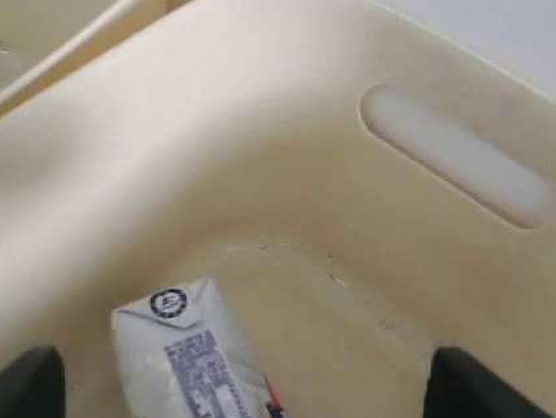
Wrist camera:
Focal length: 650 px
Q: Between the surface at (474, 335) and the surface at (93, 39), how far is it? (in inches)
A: I'd say 7 inches.
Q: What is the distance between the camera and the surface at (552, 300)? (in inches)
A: The camera is 9 inches from the surface at (552, 300).
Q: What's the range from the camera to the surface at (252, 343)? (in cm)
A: Its depth is about 29 centimetres.
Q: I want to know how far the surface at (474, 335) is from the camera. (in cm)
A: Around 28 centimetres.
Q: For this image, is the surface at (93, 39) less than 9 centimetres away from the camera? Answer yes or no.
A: no
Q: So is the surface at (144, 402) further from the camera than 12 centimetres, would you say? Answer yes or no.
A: yes
